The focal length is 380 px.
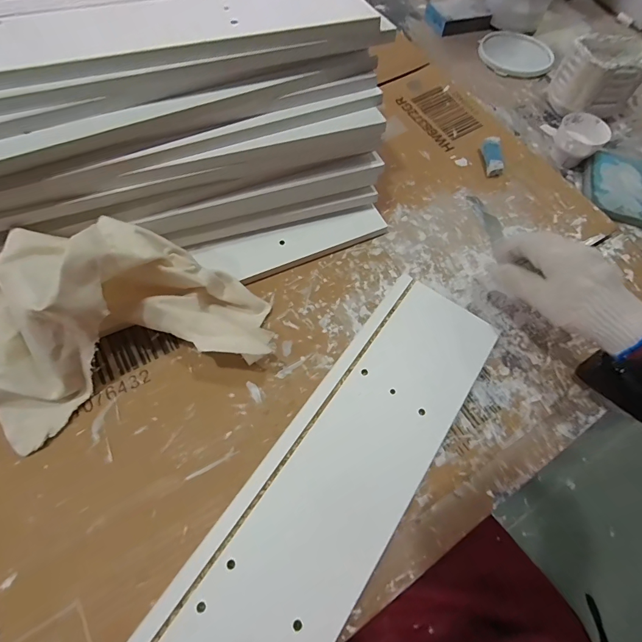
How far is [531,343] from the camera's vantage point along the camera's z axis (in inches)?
15.60

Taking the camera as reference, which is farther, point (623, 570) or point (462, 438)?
point (623, 570)

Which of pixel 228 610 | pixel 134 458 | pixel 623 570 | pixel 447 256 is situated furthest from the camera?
pixel 623 570

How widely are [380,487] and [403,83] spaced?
1.853 feet

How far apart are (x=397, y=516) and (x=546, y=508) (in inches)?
42.25

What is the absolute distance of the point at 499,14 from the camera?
0.657 meters

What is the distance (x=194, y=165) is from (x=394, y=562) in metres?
0.405

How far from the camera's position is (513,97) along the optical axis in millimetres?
601

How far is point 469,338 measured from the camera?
385 mm

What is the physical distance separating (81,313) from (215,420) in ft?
0.469

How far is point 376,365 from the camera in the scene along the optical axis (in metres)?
0.368

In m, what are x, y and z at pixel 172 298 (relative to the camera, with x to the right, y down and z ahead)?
(-0.136, -0.021, 0.348)

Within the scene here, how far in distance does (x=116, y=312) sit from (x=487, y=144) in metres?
0.505

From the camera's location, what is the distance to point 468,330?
39.0cm

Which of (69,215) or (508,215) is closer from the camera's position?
(69,215)

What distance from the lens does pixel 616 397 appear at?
0.343 meters

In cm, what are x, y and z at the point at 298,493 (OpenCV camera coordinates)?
(-1.8, 14.6, 32.3)

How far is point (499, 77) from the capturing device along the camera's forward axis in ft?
2.004

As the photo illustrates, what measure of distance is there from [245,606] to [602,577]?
119.8 centimetres

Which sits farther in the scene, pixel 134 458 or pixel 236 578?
pixel 134 458

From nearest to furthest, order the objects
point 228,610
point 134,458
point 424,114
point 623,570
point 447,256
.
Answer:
1. point 228,610
2. point 134,458
3. point 447,256
4. point 424,114
5. point 623,570

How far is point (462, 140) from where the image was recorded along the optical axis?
0.522 meters

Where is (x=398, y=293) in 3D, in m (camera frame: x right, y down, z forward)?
(0.086, -0.031, 0.410)
